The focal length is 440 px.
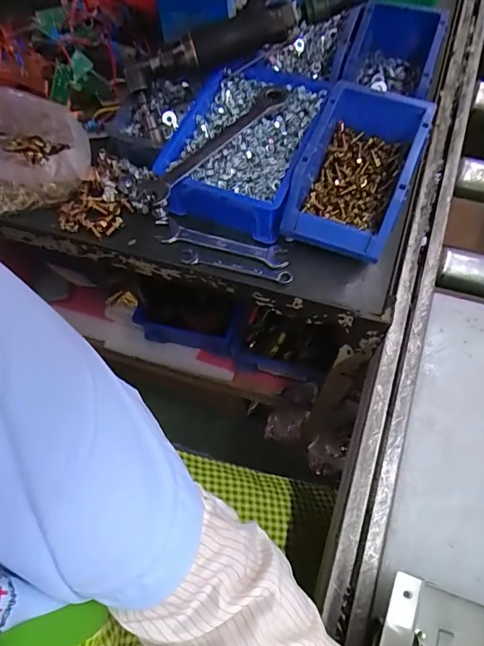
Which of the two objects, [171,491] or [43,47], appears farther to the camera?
[43,47]

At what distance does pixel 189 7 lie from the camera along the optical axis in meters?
0.575

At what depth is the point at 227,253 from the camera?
515mm

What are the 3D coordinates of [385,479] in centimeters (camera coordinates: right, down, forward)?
(13.8, 15.1, 40.7)

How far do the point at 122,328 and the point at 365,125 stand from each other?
22.64 inches

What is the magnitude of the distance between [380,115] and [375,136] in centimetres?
2.2

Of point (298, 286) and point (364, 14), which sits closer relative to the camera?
point (298, 286)

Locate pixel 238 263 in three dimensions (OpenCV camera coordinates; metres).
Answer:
(-0.004, -0.065, 0.510)

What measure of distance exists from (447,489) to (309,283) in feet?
0.827

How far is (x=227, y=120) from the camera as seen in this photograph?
0.551m

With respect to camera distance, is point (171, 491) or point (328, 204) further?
point (328, 204)

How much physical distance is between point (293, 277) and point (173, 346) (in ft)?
1.478

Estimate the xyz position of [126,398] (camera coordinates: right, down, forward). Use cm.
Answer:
(-6.1, 4.1, 23.0)

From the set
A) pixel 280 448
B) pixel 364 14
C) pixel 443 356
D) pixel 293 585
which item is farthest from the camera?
pixel 280 448

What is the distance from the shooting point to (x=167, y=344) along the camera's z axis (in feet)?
2.921

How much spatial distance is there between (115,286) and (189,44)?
0.476 meters

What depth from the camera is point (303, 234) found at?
1.613 feet

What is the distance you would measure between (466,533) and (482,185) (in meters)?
0.442

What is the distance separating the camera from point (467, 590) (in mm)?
360

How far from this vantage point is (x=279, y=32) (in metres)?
0.514

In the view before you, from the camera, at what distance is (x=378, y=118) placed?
54.0cm

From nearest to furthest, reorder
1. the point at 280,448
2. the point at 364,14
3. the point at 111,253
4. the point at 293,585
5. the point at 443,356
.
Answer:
the point at 293,585, the point at 443,356, the point at 111,253, the point at 364,14, the point at 280,448

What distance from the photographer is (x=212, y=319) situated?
78.9cm
